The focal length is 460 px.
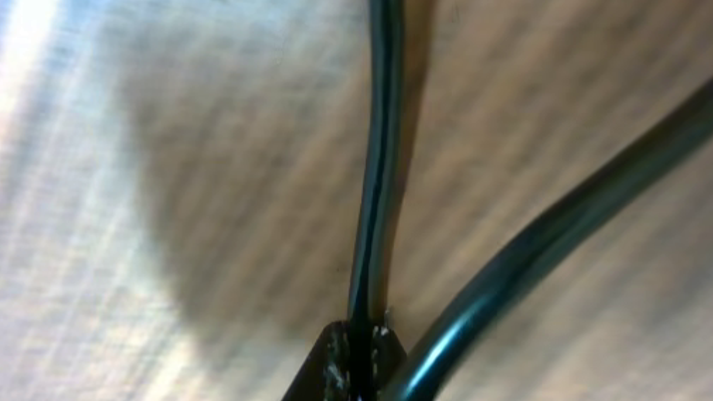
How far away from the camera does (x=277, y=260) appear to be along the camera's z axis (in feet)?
0.293

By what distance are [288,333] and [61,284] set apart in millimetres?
46

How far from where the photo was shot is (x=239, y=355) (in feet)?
0.331

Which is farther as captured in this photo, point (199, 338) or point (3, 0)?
point (199, 338)

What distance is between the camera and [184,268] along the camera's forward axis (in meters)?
0.091

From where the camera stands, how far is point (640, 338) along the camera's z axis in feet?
0.320

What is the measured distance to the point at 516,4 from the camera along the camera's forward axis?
0.221 ft

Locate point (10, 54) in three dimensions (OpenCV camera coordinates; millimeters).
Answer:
(-54, -23, 72)

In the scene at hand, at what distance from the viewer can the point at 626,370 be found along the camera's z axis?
102 mm

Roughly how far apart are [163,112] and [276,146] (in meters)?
0.019

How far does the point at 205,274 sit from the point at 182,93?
3.6 centimetres

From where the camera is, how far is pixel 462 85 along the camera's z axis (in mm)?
73

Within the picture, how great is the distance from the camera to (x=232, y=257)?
89 millimetres

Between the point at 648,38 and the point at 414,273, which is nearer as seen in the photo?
the point at 648,38

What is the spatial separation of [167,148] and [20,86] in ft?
0.080

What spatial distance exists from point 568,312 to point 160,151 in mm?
85

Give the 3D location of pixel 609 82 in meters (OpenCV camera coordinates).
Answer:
(0.041, -0.019, 0.073)

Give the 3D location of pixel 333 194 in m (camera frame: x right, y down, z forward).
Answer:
(-0.004, -0.001, 0.083)

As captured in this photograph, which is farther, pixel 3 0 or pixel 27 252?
pixel 27 252

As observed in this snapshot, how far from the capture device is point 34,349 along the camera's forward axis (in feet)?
0.331

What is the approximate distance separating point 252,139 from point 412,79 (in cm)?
2.9
